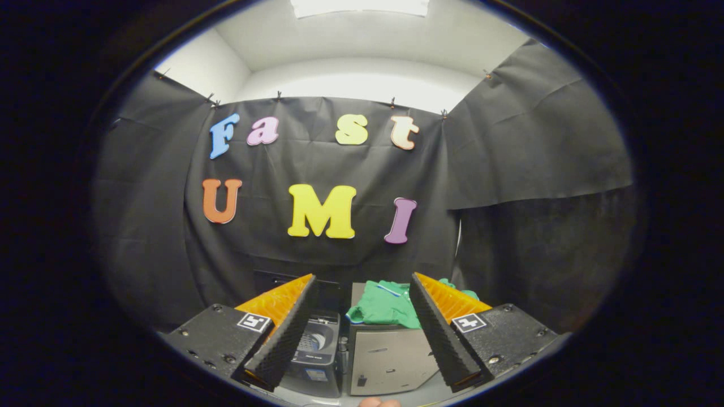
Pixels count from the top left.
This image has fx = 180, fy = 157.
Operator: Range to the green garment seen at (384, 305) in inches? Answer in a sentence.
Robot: The green garment seen at (384, 305) has a depth from the camera of 17.3 inches.
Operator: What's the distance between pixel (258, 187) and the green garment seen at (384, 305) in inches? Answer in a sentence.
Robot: The Euclidean distance from pixel (258, 187) to the green garment seen at (384, 305) measures 37.0 inches.
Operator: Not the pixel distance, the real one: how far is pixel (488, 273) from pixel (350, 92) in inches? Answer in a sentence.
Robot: The distance separating pixel (488, 273) and pixel (350, 92) is roughly 60.5 inches.
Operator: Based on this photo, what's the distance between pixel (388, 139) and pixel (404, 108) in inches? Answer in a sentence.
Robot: The Euclidean distance from pixel (388, 139) to pixel (404, 108) measures 13.8 inches.
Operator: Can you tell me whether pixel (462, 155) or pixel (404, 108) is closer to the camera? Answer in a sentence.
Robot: Out of pixel (462, 155) and pixel (404, 108), closest to the camera is pixel (462, 155).
